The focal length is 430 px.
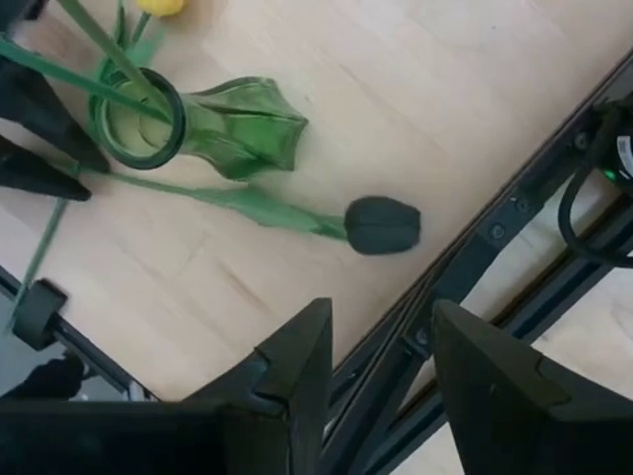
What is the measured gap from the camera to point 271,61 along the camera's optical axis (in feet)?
0.89

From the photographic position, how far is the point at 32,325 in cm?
35.1

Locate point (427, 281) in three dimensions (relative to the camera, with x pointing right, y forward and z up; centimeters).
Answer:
(6.6, 24.9, -2.6)

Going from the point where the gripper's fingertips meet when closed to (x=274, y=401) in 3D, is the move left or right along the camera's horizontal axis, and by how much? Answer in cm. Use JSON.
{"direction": "left", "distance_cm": 2.3}

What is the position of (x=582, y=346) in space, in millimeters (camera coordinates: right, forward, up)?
(170, 260, -70)

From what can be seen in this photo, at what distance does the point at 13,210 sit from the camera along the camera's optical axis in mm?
339

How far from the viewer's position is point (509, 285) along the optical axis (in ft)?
0.88

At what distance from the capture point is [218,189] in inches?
11.71

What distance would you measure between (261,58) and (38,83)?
0.15 metres

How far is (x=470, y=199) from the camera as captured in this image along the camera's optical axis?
26.2 centimetres

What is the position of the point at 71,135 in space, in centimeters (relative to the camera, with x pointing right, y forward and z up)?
(-16.7, 30.3, 7.0)

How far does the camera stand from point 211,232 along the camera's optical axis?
307 mm

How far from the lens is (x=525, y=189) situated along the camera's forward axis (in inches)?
9.34

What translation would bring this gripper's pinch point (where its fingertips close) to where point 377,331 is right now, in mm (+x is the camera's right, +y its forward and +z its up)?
(24, 176, -44)

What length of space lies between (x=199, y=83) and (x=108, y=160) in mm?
90

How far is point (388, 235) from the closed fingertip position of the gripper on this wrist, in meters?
0.16

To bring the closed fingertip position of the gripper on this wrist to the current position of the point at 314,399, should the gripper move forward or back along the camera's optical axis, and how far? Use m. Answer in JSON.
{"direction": "back", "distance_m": 0.033}

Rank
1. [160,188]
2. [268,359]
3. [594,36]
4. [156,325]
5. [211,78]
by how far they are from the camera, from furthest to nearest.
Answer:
[156,325] > [160,188] > [211,78] > [594,36] > [268,359]

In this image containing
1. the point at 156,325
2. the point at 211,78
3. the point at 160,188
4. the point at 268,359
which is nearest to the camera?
the point at 268,359

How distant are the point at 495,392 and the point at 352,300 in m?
0.23

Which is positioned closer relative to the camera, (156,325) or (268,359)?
(268,359)

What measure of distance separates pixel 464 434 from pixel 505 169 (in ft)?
0.69

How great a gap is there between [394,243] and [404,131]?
0.230ft

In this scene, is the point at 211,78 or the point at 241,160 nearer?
the point at 241,160

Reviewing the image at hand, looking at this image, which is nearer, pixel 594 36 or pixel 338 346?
pixel 594 36

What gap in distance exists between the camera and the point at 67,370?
14.10 inches

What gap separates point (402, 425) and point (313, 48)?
0.833 ft
